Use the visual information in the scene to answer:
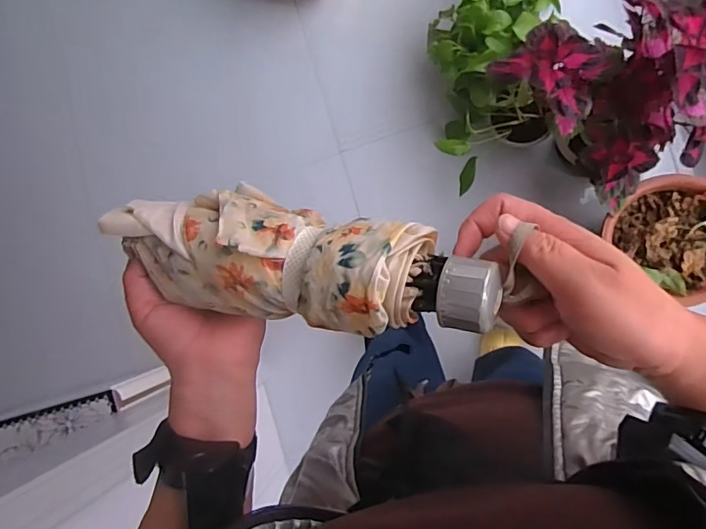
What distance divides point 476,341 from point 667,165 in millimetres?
627

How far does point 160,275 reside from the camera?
0.317 meters

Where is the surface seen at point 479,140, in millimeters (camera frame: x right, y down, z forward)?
(300, -294, 1164)

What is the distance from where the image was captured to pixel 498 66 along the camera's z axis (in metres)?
0.966

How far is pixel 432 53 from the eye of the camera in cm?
116.9

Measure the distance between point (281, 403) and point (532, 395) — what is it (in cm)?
110.6

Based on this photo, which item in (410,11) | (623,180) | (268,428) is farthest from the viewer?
(410,11)

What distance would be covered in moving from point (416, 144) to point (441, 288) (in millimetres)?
1171

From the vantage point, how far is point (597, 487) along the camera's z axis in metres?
0.223

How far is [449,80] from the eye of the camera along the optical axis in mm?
1169

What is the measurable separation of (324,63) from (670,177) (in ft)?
3.013

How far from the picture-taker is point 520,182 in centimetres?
123.7

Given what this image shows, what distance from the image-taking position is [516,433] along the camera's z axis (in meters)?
0.351

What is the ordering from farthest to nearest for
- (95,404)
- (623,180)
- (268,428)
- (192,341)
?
(268,428) > (95,404) > (623,180) > (192,341)

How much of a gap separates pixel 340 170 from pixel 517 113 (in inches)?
18.34

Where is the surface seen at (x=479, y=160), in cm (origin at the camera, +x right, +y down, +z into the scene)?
(30.0, -24.6, 116.4)

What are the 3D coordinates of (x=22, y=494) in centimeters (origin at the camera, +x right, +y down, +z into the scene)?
(-40.6, 28.3, 60.4)

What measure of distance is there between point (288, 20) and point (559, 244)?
1346mm

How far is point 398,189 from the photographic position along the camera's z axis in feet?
4.275

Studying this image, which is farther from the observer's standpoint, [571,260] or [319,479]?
[319,479]

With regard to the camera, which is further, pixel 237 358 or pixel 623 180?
pixel 623 180

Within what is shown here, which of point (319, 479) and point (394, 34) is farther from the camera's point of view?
point (394, 34)

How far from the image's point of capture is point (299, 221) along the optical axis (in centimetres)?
30.2
